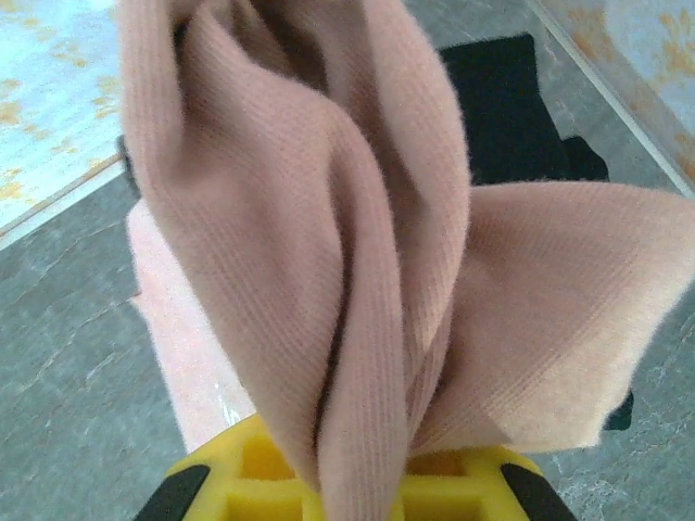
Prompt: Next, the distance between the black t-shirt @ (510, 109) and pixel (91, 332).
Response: Around 372mm

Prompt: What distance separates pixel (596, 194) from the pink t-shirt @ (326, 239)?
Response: Around 42mm

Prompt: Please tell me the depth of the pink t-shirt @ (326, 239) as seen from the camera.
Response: Around 58mm

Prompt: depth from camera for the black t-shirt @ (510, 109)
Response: Around 251mm

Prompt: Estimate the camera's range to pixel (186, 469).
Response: Around 63mm

